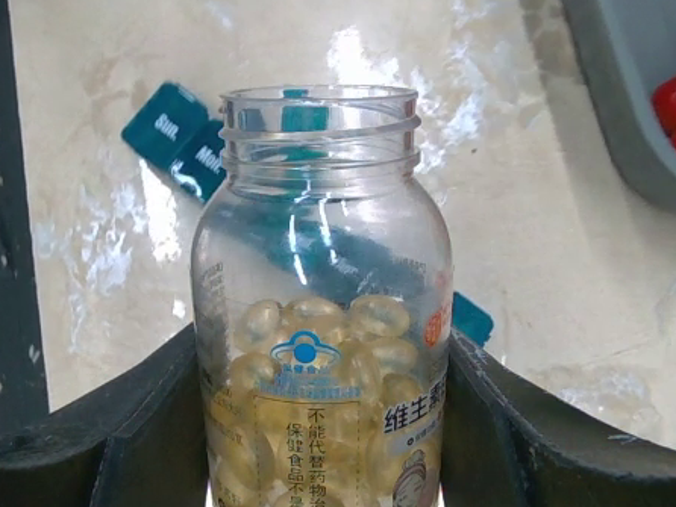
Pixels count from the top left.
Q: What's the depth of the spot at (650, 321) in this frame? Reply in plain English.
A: Estimated at 30.3 cm.
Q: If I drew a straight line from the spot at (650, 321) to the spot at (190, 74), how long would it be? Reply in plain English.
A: Estimated: 27.7 cm.
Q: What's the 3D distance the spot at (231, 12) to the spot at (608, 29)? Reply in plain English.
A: It comes to 19.8 cm.
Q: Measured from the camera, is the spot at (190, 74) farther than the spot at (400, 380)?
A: yes
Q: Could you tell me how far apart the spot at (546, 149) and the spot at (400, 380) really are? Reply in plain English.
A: 25.3 cm or so.
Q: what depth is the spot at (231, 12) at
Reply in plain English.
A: Looks like 33.8 cm.
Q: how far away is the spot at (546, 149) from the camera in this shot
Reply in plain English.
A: The depth is 32.2 cm.
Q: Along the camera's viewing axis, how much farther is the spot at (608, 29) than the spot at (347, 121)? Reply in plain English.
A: By about 17.3 cm.
